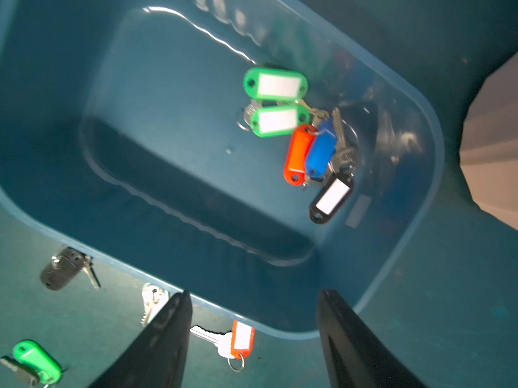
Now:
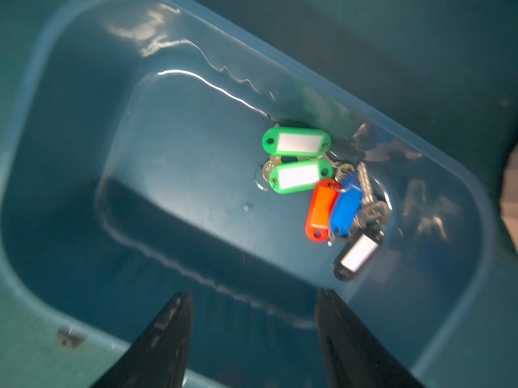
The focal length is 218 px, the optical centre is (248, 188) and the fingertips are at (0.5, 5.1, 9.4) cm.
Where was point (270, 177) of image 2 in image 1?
[251, 120]
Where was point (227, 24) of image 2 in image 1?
out of view
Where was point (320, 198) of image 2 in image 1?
[297, 143]
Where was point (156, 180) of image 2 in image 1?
[139, 120]
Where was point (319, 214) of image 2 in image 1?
[296, 159]
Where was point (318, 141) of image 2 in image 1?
[296, 84]
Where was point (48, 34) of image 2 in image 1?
out of view
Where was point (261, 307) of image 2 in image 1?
[241, 245]
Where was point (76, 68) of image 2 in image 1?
out of view
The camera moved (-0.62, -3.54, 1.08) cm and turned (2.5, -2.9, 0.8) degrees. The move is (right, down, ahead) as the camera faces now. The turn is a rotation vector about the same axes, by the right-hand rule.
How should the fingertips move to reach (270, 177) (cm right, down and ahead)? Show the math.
Match in image 1: (251, 120)
Lens distortion: small, but non-square pixels can throw off triangulation
Depth by eye: about 16.5 cm
Right of the camera = (x - centre x) * depth / focal length = (270 - 248) * 16.5 / 218 = 1.7 cm
Down from the camera = (y - centre y) * depth / focal length = (177 - 188) * 16.5 / 218 = -0.8 cm
From the fingertips = (right, down, depth) - fingertips = (1.7, -0.8, 16.5) - (0.5, 5.1, 9.4) = (1.2, -5.9, 7.1) cm
Would closing now pinch that exact spot? no
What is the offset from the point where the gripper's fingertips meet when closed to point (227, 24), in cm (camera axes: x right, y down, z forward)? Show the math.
Match in image 1: out of view, so can't triangulate
Depth by eye: about 11.2 cm
Right of the camera: about -1.1 cm
Down from the camera: about -7.8 cm
From the fingertips = (right, down, depth) - fingertips = (-1.1, -7.8, 11.2) - (0.5, 5.1, 9.4) = (-1.6, -12.9, 1.8) cm
Would closing now pinch that exact spot? no
